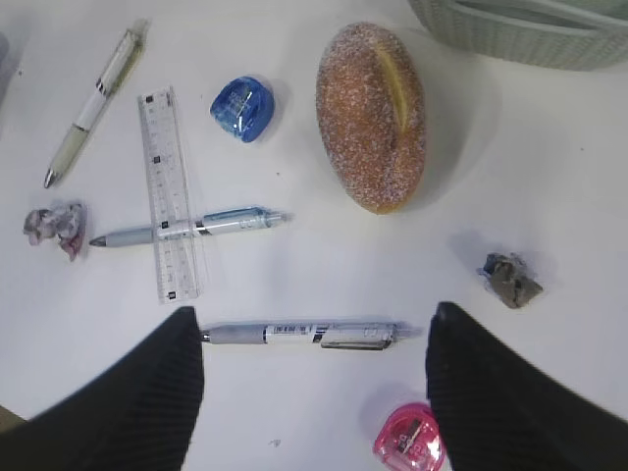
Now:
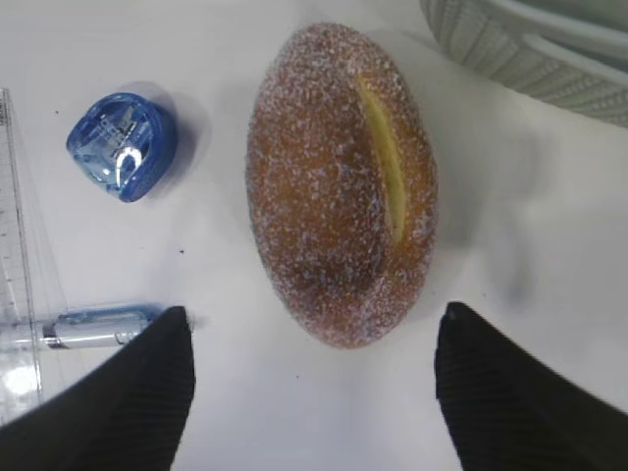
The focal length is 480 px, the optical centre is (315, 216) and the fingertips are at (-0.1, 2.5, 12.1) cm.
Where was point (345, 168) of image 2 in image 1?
[369, 87]
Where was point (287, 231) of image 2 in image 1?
[339, 124]
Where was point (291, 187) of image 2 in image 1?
[340, 100]
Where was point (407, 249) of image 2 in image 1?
[408, 133]
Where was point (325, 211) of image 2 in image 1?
[359, 110]
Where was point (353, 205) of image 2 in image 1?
[374, 106]
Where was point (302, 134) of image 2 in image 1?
[345, 73]
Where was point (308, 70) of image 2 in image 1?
[347, 42]
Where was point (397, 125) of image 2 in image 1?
[397, 64]
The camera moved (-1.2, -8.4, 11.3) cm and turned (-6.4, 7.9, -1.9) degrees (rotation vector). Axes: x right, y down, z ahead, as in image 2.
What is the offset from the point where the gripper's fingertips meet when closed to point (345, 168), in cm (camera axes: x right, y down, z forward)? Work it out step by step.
Match in image 1: (369, 87)
Lens distortion: small
With the camera's turn undone = (369, 87) rotated by (6.4, -7.9, 1.9) degrees = (309, 29)
Shift in y = 29 - 168 = -139 px
Pixels from centre = 29 - 216 = -187 px
Depth = (focal length * move down - pixels from centre * move ahead) / shift = (480 * (-8.4) - (-187) * 11.3) / (-139) = (-4032 - (-2113.1)) / (-139) = -1918.9 / (-139) = 13.8 cm
Right of the camera = (x - centre x) * depth / focal length = (345 - 315) * 13.8 / 480 = 0.9 cm
Down from the camera = (y - centre y) * depth / focal length = (168 - 216) * 13.8 / 480 = -1.4 cm
From the fingertips = (right, down, depth) - fingertips = (0.9, -1.4, 13.8) - (-0.1, 2.5, 12.1) = (1.0, -3.9, 1.7) cm
Between the fingers? no
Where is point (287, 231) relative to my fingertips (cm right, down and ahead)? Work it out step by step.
Match in image 1: (339, 124)
Lens distortion: small
With the camera's turn undone = (339, 124) rotated by (6.4, -7.9, 1.9) degrees = (276, 66)
Shift in y = 66 - 231 = -165 px
Pixels from centre = 66 - 216 = -150 px
Depth = (focal length * move down - pixels from centre * move ahead) / shift = (480 * (-8.4) - (-150) * 11.3) / (-165) = (-4032 - (-1695)) / (-165) = -2337 / (-165) = 14.2 cm
Right of the camera = (x - centre x) * depth / focal length = (287 - 315) * 14.2 / 480 = -0.8 cm
Down from the camera = (y - centre y) * depth / focal length = (231 - 216) * 14.2 / 480 = 0.4 cm
From the fingertips = (right, down, depth) - fingertips = (-0.8, 0.4, 14.2) - (-0.1, 2.5, 12.1) = (-0.7, -2.1, 2.1) cm
Between the fingers? no
